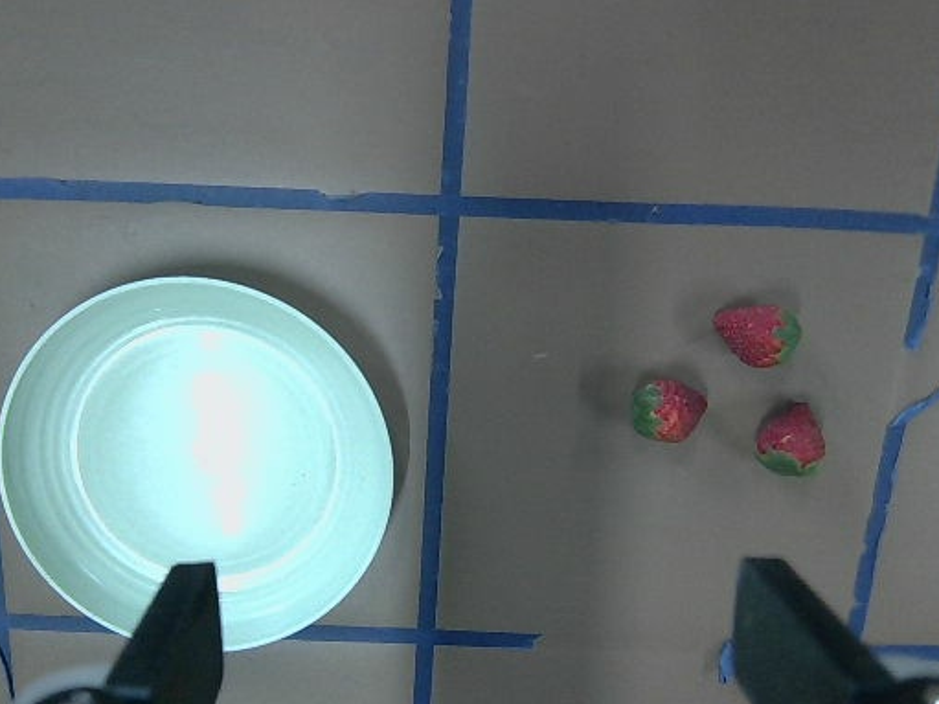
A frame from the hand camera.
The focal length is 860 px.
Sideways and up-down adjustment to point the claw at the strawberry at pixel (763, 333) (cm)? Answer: right 14.8 / up 0.7
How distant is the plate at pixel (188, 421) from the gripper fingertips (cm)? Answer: 30.9
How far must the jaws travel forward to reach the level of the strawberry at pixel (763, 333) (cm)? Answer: 25.7
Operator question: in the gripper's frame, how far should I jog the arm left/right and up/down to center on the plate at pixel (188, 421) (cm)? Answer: left 13.3 / down 4.2
